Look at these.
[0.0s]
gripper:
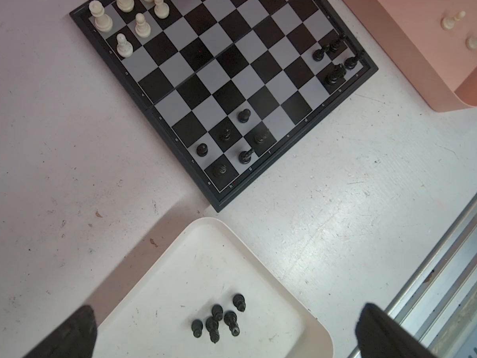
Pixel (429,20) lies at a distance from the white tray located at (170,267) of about 17.4 in.
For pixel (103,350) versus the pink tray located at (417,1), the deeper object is the pink tray located at (417,1).
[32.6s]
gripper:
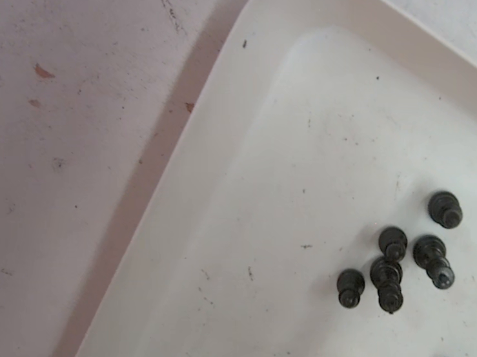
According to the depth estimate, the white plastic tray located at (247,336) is 7.7 in from the camera.
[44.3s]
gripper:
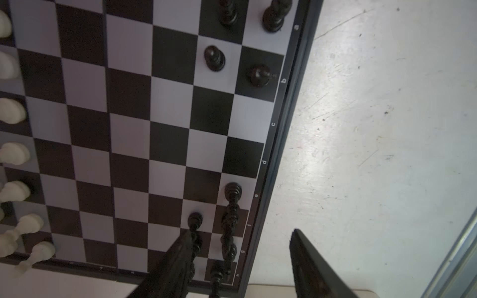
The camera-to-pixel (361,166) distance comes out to 5.9 in.
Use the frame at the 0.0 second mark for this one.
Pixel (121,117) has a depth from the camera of 11.3 in.
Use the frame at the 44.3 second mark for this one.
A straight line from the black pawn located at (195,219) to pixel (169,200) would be 1.0 in long.
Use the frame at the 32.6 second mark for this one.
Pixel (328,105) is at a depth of 6.8 in.
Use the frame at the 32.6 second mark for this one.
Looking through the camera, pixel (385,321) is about 6.9 in away.
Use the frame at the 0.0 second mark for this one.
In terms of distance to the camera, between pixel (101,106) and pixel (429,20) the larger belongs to pixel (429,20).
